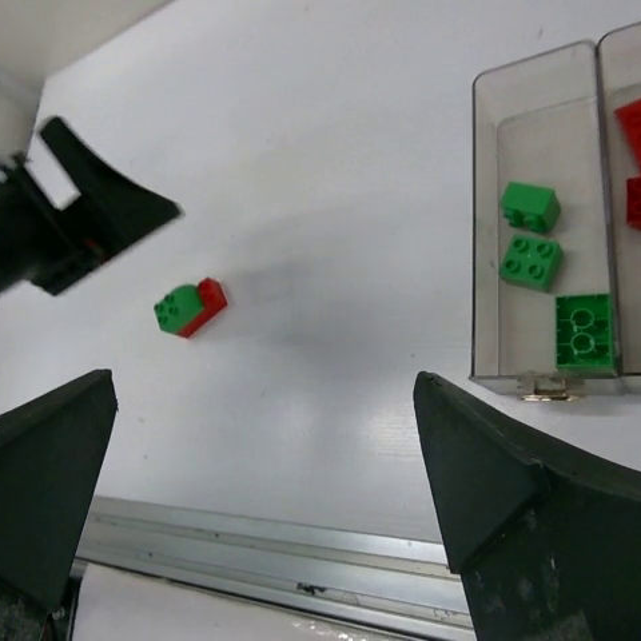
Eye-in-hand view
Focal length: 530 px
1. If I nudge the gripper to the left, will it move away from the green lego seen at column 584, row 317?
Yep.
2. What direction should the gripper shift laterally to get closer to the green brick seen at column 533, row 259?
Right.
